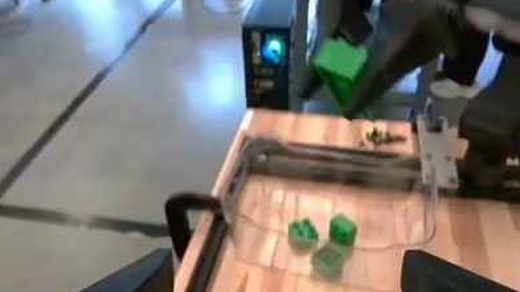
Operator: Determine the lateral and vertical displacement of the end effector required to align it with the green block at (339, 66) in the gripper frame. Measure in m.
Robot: right: 0.045 m; up: 0.038 m
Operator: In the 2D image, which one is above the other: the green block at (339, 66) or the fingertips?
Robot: the green block at (339, 66)
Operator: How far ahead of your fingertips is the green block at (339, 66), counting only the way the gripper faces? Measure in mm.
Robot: approx. 182 mm
